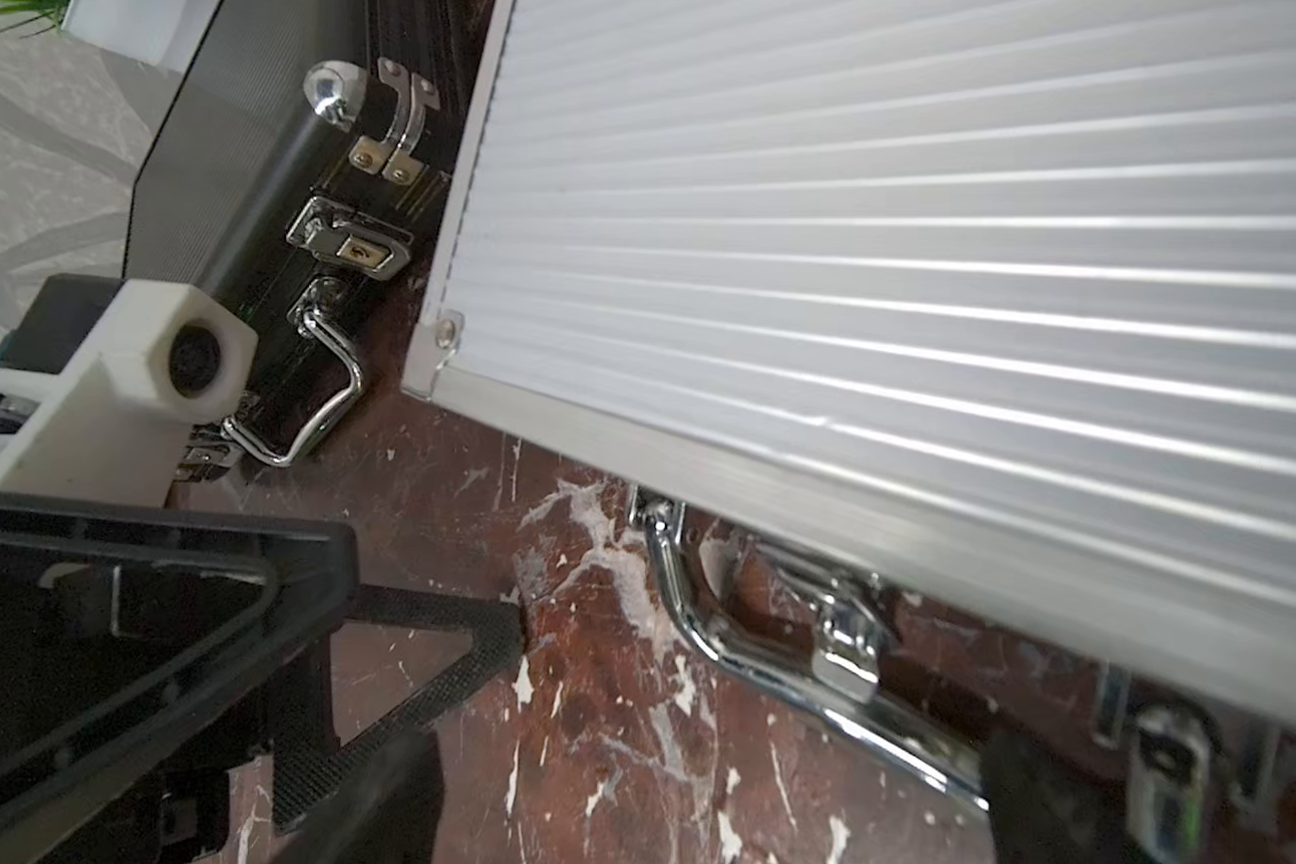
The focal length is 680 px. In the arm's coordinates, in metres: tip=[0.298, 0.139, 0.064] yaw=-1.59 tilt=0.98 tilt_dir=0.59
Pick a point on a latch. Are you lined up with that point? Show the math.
Latch: pixel (1160, 772)
Spot straight below the gripper: (885, 712)
Gap right in the image ≈ 0.046 m
Gap up in the image ≈ -0.003 m
Image right, in the arm's axes = (cos(yaw), sin(yaw)) = (cos(-1.59), sin(-1.59)) = (-0.019, -1.000)
Image up, in the arm's axes = (-sin(yaw), cos(yaw)) = (1.000, -0.019)
Move = gap right * image right + gap up * image up = 0.046 * (-0.019, -1.000) + (-0.003) * (1.000, -0.019) = (-0.004, -0.046) m
Target = tip + move = (0.298, 0.139) + (-0.004, -0.046) = (0.294, 0.093) m
Distance to move = sqrt((-0.004)^2 + (-0.046)^2) = 0.046 m
Lined up (within 0.02 m)? 0.046 >= 0.02, so no
